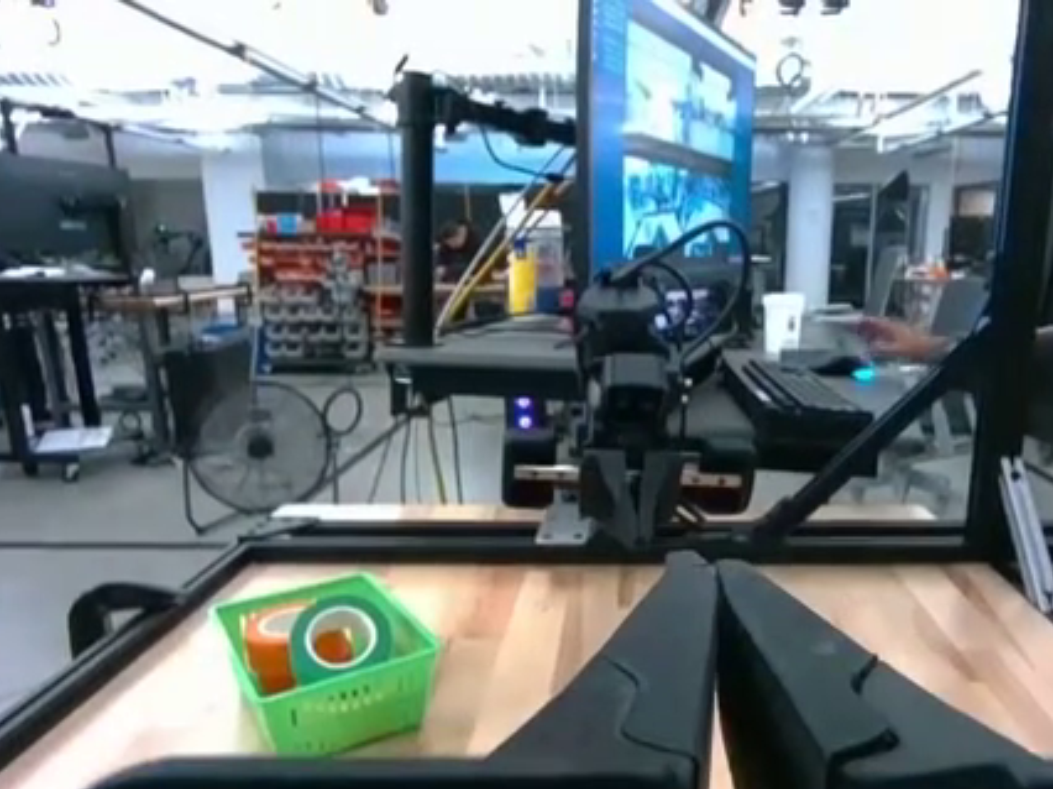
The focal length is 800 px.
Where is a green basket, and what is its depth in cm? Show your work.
Position in the image: (362, 706)
Edge pixels: (242, 687), (439, 641)
Size in the image = √((439 − 242)² + (687 − 641)²) = 202 px
Real size ≈ 11.7 cm
Distance from the camera = focal length × real size ÷ size in the image = 800 × 11.7 ÷ 202 = 46.3 cm
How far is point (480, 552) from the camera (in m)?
0.75
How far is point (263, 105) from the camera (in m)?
3.98
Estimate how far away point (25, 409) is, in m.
3.01
